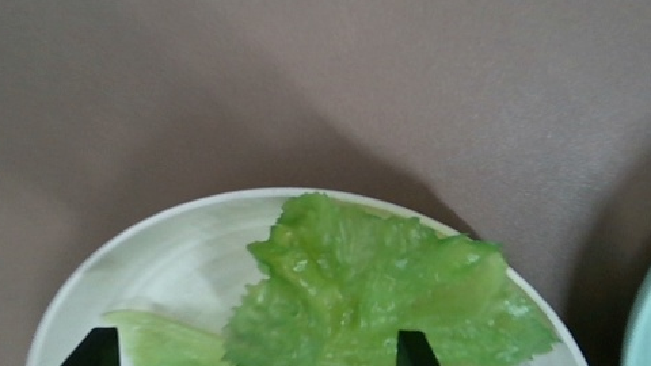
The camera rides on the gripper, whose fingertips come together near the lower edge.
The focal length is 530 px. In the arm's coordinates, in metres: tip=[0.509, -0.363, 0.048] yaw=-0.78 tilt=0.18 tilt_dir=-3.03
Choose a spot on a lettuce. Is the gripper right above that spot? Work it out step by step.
Lettuce: pixel (303, 355)
Going straight down, the gripper lands at: (264, 342)
Offset right in the image ≈ 0.011 m
Offset up in the image ≈ -0.014 m
Image right, in the arm's axes = (cos(yaw), sin(yaw)) = (cos(-0.78), sin(-0.78)) = (0.711, -0.703)
Image up, in the arm's axes = (-sin(yaw), cos(yaw)) = (0.703, 0.711)
Move = offset right · image right + offset up · image up = 0.011 · (0.711, -0.703) + (-0.014) · (0.703, 0.711) = (-0.002, -0.018) m
New position = tip + move = (0.509, -0.363) + (-0.002, -0.018) = (0.507, -0.381) m
Distance to move = √((-0.002)² + (-0.018)²) = 0.018 m
Lined up (within 0.02 m)? 0.018 < 0.02, so yes
